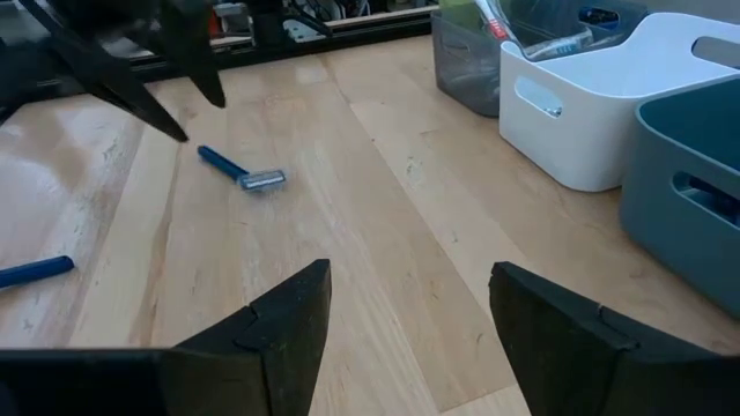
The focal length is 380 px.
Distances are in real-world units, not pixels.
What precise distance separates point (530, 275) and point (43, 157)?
1.648 ft

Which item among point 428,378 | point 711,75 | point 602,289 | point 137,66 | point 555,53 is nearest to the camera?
point 428,378

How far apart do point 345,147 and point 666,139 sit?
25.4cm

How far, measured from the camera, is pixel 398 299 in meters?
0.227

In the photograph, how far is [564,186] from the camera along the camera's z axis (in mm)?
299

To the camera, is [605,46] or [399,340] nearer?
[399,340]

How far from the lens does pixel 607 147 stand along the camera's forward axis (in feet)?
0.844

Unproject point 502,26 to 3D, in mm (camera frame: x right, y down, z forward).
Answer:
(145, -205, 414)

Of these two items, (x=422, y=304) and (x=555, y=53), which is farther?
(x=555, y=53)

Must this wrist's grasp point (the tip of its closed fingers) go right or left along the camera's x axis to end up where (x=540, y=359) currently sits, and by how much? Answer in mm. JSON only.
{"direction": "right", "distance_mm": 25}

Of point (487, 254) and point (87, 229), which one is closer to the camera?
point (487, 254)

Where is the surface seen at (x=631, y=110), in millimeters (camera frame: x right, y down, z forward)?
(164, -63, 235)

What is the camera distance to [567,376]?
7.0 cm

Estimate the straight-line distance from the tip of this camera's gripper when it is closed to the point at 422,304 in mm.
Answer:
122

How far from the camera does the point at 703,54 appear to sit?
0.341m

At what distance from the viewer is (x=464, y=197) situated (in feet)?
0.980

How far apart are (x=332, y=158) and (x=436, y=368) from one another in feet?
0.721

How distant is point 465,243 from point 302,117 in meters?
0.256

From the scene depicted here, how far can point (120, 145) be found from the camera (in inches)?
16.09

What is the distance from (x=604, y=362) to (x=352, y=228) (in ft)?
0.738

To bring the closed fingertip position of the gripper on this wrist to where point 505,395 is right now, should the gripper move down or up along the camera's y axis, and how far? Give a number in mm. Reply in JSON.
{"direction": "down", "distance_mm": 71}

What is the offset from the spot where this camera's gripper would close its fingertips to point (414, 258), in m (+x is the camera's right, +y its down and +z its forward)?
(0.018, 0.013, 0.143)

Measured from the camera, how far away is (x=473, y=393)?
18.2 centimetres

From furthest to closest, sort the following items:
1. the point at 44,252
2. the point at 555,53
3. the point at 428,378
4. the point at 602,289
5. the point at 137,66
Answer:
the point at 137,66 > the point at 555,53 > the point at 44,252 > the point at 602,289 > the point at 428,378

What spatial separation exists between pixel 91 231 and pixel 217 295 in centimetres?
14.3

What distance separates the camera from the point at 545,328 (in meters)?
0.077

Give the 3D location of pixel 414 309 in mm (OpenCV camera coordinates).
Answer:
(25, 58, 222)
